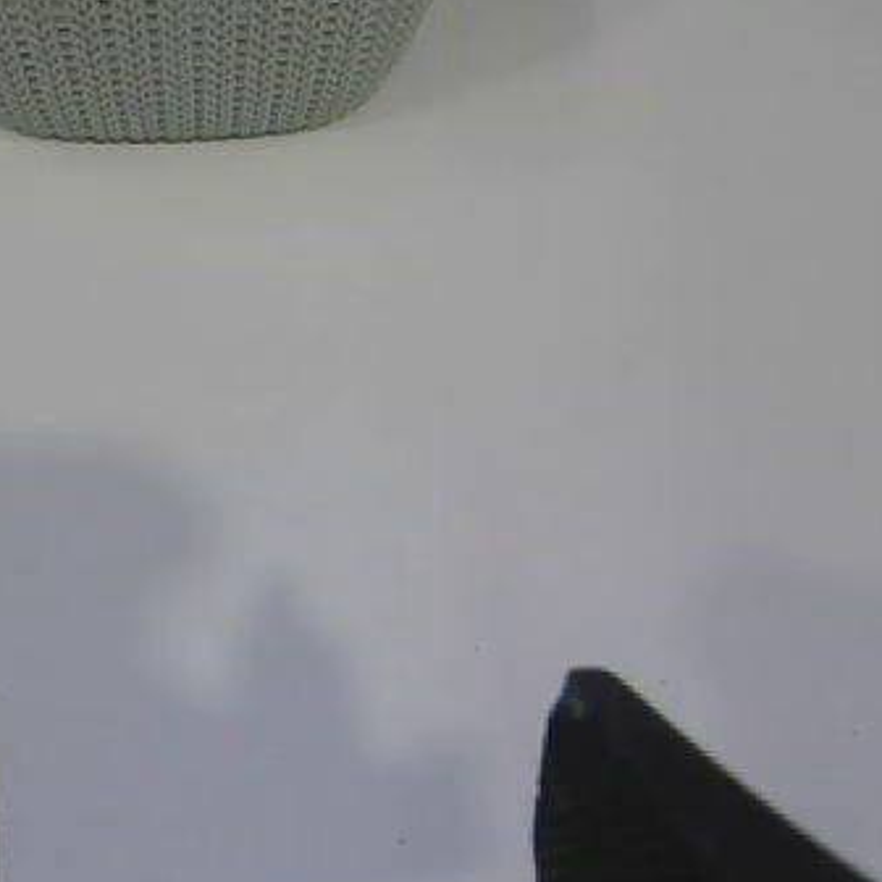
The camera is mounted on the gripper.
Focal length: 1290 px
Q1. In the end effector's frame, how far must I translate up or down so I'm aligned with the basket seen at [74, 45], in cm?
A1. Up by 3.1 cm

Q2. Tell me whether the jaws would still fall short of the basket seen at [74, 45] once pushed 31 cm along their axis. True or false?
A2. False

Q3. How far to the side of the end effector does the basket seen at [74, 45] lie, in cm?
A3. Left by 4.0 cm

